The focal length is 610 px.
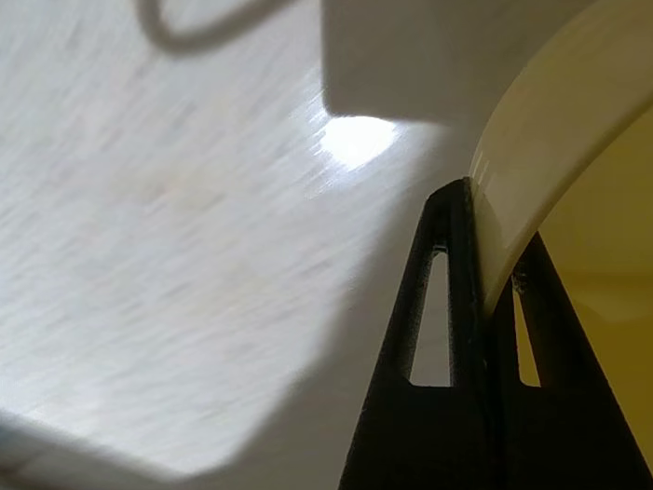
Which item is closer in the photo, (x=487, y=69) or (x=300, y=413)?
(x=487, y=69)

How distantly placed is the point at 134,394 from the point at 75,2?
15.3 centimetres

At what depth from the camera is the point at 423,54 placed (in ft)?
0.580

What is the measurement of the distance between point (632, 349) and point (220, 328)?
148 mm

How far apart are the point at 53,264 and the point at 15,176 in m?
0.034

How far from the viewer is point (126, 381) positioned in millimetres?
260

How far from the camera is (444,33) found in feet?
0.566

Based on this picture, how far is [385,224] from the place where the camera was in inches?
8.23

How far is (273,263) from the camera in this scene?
223 millimetres

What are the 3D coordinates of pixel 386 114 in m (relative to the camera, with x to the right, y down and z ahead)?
(0.019, -0.041, 0.187)

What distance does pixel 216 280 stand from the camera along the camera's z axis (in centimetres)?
23.0

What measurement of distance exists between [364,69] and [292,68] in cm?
2.2

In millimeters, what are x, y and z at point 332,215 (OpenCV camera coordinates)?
(3, -10, 211)

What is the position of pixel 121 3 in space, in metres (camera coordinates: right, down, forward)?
(-0.060, -0.072, 0.187)

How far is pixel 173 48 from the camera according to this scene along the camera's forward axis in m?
0.191

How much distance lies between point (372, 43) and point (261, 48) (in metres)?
0.034

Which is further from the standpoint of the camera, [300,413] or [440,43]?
[300,413]

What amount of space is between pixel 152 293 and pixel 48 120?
0.228 feet

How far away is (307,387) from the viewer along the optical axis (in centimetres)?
24.9

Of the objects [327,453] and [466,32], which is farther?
[327,453]

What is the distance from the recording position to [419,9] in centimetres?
17.1
